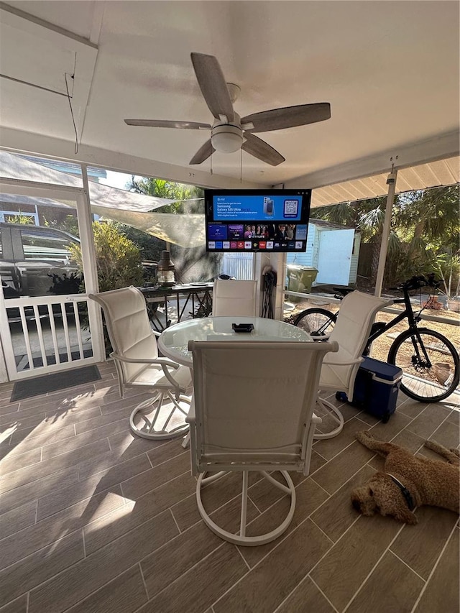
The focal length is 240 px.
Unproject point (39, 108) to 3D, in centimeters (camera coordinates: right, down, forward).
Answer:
(-157, -163, 201)

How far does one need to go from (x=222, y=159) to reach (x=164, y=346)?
8.09 ft

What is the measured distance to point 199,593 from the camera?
42.9 inches

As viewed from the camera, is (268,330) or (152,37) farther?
(268,330)

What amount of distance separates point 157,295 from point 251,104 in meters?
2.55

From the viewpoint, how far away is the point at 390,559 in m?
1.23

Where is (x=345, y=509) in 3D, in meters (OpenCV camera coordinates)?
(0.69, 1.21, 1.46)

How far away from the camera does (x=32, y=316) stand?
2896 millimetres

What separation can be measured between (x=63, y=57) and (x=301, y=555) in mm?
3076

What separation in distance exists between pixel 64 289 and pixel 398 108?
379cm

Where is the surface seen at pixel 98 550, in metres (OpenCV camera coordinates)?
(-0.67, 1.24, 1.24)

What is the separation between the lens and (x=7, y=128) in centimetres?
234

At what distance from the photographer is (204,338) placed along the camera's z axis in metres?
2.00

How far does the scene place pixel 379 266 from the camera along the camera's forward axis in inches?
115

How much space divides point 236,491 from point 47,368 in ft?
8.86

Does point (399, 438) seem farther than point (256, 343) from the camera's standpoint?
Yes

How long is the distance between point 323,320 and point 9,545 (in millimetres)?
3665

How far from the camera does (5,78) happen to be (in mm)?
1633

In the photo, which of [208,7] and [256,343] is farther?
[208,7]

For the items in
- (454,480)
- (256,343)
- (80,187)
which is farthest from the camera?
(80,187)

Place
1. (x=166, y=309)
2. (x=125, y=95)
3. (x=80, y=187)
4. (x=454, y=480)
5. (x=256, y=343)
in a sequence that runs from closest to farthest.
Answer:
(x=256, y=343)
(x=454, y=480)
(x=125, y=95)
(x=80, y=187)
(x=166, y=309)

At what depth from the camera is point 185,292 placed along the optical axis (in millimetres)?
3912

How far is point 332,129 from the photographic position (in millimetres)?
2254
